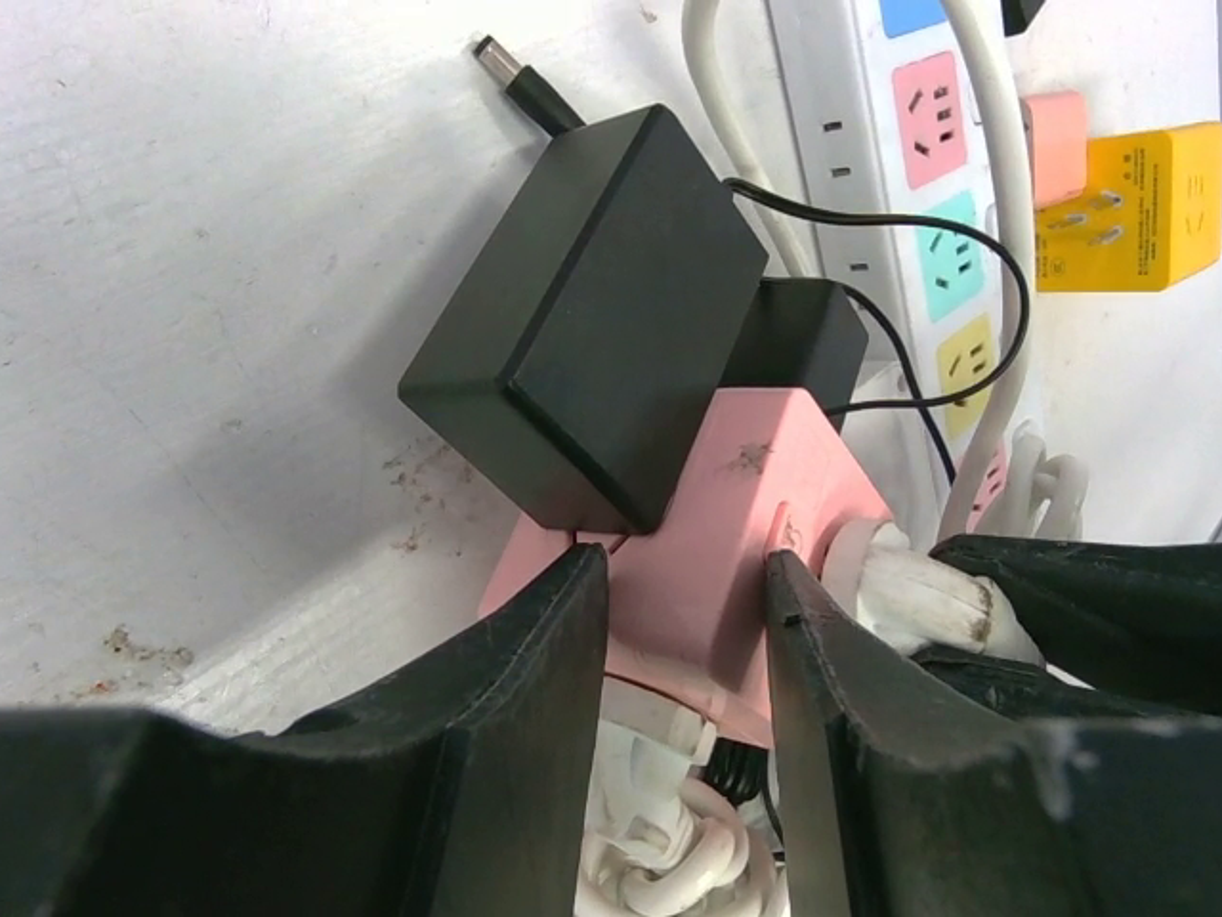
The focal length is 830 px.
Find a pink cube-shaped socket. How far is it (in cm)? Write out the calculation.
Pixel: (749, 480)
Edges: (624, 678), (766, 390)
Apparent size = √((766 - 624)² + (678 - 390)²) = 321 px
True size ≈ 6.0 cm
Depth = focal length · true size / apparent size = 830 · 6.0 / 321 = 15.5 cm
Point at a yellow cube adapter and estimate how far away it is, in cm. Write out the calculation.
Pixel: (1150, 201)
Edges: (1131, 134), (1131, 291)
Apparent size = 291 - 134 = 157 px
True size ≈ 5.9 cm
Depth = focal length · true size / apparent size = 830 · 5.9 / 157 = 31.2 cm
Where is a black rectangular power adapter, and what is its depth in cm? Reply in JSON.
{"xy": [585, 365], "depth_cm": 14.0}
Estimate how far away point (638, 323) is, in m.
0.149
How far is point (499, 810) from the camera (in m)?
0.075
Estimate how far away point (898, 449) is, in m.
0.310
